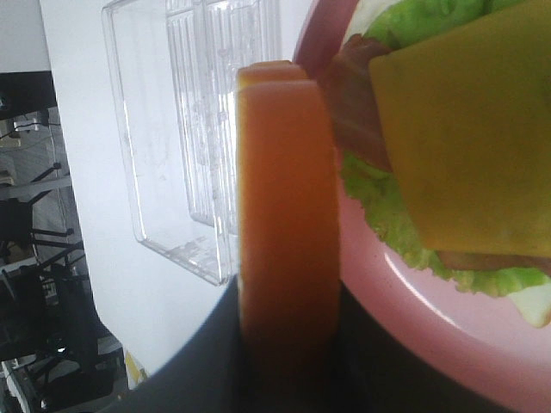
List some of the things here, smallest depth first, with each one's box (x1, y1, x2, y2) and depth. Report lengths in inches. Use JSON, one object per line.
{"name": "yellow cheese slice", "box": [370, 0, 551, 257], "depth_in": 5.9}
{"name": "ham slice", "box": [437, 251, 551, 275], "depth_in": 6.8}
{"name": "ham slice", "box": [318, 34, 392, 171], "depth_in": 7.3}
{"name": "pink bowl", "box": [294, 0, 551, 412], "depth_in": 7.5}
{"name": "green lettuce leaf", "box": [341, 153, 548, 297], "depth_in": 7.7}
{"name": "clear plastic container", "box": [103, 0, 281, 285], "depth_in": 14.0}
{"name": "black office chair", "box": [0, 271, 48, 361], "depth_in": 97.9}
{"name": "black office chair", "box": [39, 263, 122, 411], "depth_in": 98.5}
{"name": "black office chair", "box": [0, 163, 73, 255], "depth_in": 111.5}

